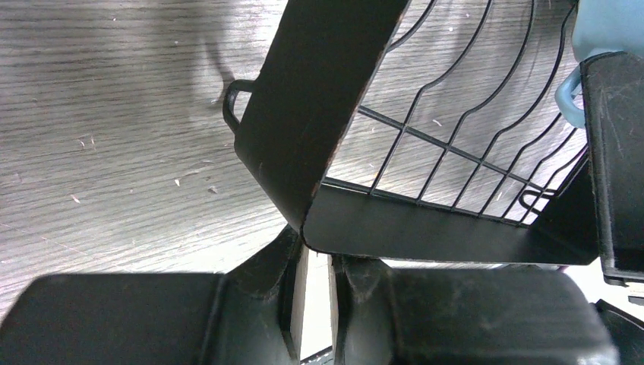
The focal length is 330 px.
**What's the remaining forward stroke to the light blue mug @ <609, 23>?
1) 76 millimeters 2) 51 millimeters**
1) 76 millimeters

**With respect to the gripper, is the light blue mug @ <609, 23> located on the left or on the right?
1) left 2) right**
2) right

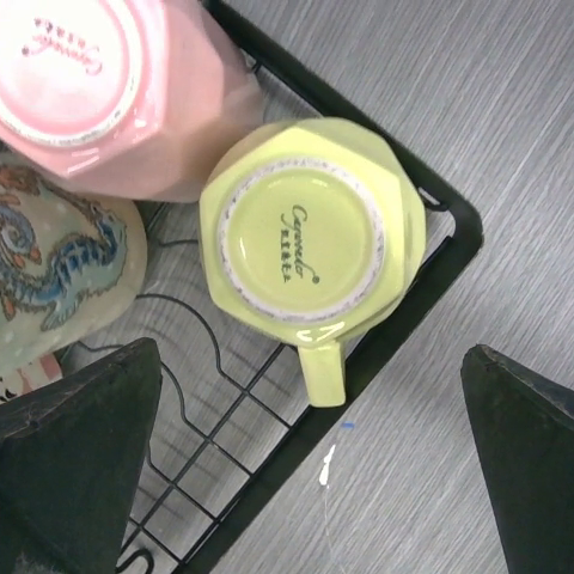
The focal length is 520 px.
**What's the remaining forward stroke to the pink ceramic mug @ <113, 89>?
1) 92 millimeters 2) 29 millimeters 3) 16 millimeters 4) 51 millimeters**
4) 51 millimeters

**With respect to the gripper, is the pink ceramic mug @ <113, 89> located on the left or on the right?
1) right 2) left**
2) left

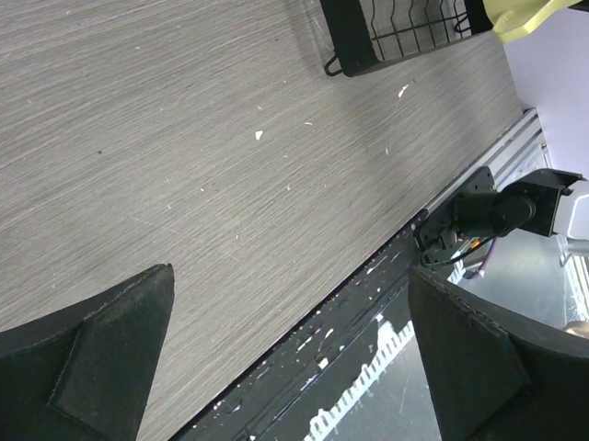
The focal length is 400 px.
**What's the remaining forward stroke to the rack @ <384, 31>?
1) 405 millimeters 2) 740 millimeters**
1) 405 millimeters

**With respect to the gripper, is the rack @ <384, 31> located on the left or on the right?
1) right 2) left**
1) right

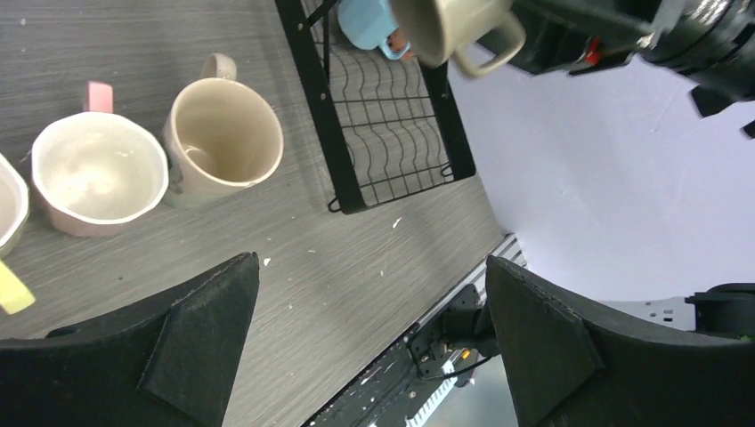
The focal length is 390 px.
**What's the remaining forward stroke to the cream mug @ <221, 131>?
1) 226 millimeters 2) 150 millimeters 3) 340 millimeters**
1) 226 millimeters

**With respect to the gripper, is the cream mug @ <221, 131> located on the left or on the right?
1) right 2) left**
2) left

